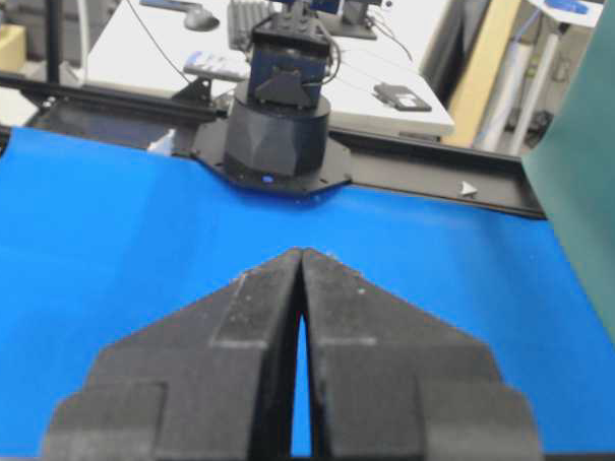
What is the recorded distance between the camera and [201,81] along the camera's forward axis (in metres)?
0.942

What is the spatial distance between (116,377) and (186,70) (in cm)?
112.7

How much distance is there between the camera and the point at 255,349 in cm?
9.1

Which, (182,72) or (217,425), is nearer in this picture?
(217,425)

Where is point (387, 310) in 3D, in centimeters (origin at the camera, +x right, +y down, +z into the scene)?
(1.3, 1.3, 10.5)

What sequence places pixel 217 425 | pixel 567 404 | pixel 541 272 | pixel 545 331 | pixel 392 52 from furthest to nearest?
1. pixel 392 52
2. pixel 541 272
3. pixel 545 331
4. pixel 567 404
5. pixel 217 425

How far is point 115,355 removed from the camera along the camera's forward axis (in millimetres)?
86

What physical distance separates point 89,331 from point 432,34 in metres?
2.157

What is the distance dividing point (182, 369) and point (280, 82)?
70.4 centimetres

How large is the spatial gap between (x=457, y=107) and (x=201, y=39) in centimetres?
149.0

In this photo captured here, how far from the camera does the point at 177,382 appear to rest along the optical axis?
3.15 inches

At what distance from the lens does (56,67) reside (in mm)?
967

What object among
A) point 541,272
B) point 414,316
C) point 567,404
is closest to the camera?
point 414,316

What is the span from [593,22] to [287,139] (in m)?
1.754

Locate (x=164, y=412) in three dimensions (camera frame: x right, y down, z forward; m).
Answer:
(-0.017, 0.022, 0.078)

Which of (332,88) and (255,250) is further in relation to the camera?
(332,88)

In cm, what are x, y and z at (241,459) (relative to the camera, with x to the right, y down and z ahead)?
(-0.8, 2.7, 7.8)

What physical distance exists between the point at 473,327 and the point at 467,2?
2.018 meters

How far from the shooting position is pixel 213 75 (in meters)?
1.164

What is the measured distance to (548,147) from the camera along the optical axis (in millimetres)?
910

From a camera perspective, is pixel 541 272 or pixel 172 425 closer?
pixel 172 425

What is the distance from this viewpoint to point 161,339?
0.092 m

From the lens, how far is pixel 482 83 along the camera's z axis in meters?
2.535
